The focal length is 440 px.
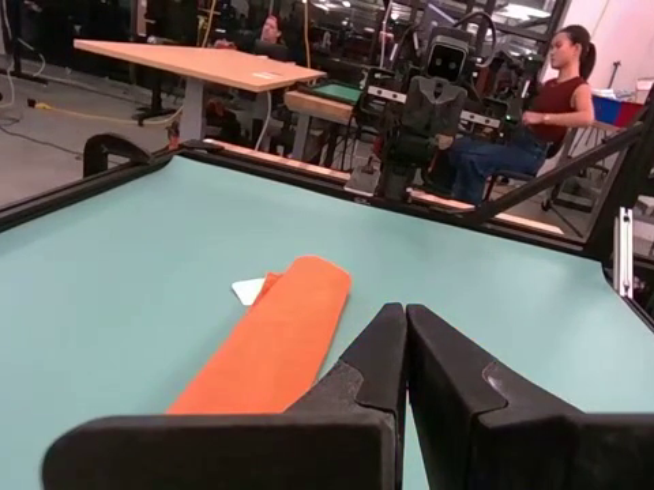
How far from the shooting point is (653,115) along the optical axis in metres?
0.639

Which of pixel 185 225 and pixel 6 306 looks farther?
pixel 185 225

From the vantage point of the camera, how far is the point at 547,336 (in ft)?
1.524

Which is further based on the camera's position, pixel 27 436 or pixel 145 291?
pixel 145 291

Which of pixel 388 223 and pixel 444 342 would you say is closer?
pixel 444 342

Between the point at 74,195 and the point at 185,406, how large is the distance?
36.8 centimetres

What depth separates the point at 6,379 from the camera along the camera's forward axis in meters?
0.272

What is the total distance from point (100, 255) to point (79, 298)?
0.079 m

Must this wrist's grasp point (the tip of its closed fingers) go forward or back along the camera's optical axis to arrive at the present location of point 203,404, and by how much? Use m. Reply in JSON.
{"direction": "forward", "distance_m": 0.169}

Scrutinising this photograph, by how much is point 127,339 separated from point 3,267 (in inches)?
5.61

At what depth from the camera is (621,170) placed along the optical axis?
0.680 meters

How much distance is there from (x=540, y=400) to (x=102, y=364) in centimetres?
30.3

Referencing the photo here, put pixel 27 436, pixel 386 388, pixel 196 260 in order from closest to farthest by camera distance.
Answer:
pixel 386 388
pixel 27 436
pixel 196 260

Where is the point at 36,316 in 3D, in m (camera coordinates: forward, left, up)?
(0.331, 0.207, -0.051)

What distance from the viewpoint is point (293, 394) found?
300mm

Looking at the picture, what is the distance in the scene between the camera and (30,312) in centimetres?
33.5

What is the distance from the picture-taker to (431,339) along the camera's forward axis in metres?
0.083

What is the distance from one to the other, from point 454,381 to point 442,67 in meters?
0.572

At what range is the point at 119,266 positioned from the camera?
1.380ft

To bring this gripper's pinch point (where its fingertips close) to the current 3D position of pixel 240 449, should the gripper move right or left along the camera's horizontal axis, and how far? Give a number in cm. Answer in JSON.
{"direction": "left", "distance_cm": 2.6}

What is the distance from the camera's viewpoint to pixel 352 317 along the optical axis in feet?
1.375

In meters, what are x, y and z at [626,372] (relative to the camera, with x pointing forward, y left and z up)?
(0.427, -0.309, -0.132)

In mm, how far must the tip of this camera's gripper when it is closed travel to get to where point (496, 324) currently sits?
402

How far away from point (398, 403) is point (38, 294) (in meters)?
0.375

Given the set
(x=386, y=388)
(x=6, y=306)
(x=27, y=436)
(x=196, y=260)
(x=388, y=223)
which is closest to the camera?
(x=386, y=388)

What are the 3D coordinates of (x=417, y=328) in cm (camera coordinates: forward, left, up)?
(8.9, -1.9, -1.7)

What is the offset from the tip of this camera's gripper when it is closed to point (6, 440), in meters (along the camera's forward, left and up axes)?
(0.126, 0.181, -0.079)
